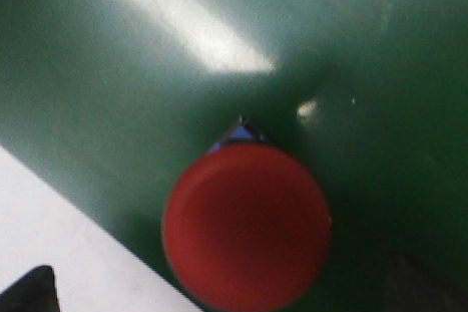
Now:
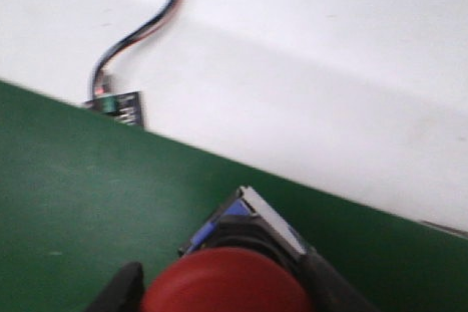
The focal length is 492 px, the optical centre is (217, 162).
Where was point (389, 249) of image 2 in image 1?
out of view
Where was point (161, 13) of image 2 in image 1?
out of view
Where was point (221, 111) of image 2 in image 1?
out of view
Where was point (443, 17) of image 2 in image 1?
out of view
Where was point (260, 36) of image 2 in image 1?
out of view
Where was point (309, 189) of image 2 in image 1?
out of view
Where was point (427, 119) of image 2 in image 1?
out of view
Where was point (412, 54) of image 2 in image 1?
out of view
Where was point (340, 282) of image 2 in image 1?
on the gripper
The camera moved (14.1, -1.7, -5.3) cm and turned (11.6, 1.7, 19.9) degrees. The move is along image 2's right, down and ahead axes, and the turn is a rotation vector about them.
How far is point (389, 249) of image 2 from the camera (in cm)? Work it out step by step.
Match in image 1: out of view, so can't triangulate
Depth ≈ 22.5 cm
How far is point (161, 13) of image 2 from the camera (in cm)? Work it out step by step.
Match in image 1: out of view, so can't triangulate
Depth ≈ 29.7 cm
